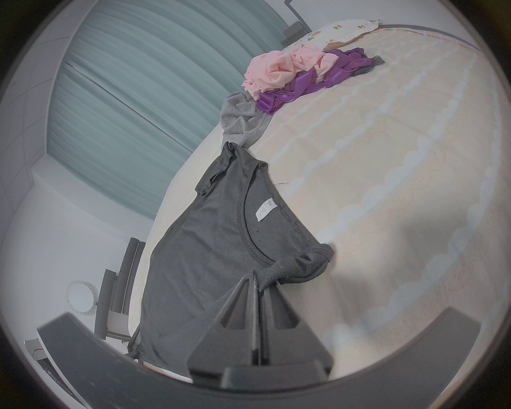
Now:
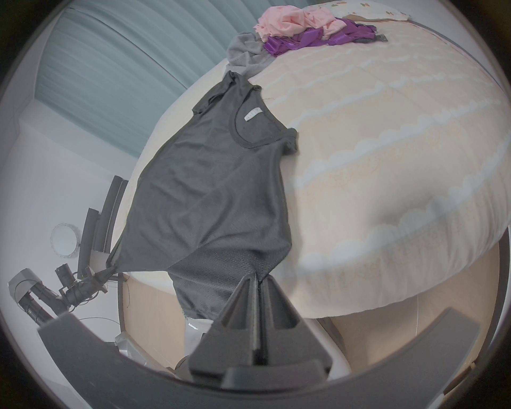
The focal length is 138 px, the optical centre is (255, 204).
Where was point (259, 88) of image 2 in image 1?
[265, 165]
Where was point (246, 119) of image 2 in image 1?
[258, 217]
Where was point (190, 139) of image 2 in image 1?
[197, 229]
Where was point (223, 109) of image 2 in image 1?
[228, 195]
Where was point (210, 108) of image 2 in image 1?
[214, 188]
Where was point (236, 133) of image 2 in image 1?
[249, 239]
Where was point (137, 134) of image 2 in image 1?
[151, 197]
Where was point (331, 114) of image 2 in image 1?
[378, 214]
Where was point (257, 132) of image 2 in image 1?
[277, 244]
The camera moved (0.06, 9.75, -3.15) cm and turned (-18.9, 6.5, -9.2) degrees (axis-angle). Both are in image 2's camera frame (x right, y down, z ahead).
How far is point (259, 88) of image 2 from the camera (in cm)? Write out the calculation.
Same point in image 1: (265, 165)
Lens distortion: too large to triangulate
Estimated depth ≈ 22.5 cm
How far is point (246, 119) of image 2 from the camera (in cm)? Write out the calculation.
Same point in image 1: (258, 217)
Lens distortion: too large to triangulate
Estimated depth ≈ 20.8 cm
